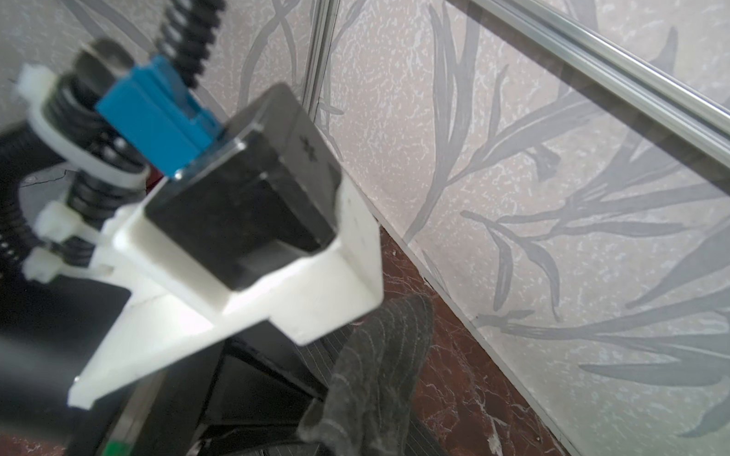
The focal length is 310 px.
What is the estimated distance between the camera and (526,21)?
39.1cm

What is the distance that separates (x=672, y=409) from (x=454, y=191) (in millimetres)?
391

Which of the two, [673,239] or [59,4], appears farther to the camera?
[59,4]

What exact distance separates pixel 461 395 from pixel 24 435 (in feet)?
1.635

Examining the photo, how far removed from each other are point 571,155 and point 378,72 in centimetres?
36.4

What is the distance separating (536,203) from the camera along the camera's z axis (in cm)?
46.6

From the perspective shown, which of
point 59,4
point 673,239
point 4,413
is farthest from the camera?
point 59,4

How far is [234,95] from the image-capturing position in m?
0.663

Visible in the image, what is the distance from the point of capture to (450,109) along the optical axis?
528 mm

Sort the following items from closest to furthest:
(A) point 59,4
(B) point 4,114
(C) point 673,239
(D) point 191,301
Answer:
(D) point 191,301, (C) point 673,239, (A) point 59,4, (B) point 4,114

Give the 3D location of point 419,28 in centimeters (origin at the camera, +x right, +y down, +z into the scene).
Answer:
(8.5, -30.2, 53.2)

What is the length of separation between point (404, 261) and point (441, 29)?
0.366m

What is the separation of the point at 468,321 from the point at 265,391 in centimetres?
52.9

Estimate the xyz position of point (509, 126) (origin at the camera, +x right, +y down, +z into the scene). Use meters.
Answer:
(0.204, -0.134, 0.469)

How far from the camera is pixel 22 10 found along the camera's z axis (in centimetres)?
40.3

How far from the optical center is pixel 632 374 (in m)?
0.426

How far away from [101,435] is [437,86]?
0.563m

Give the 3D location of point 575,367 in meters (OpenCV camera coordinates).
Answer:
(0.316, 0.199, 0.477)

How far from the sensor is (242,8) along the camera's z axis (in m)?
0.570

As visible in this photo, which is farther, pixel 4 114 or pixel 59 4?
pixel 4 114

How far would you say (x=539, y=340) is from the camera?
0.508 meters

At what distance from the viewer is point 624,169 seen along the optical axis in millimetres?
386
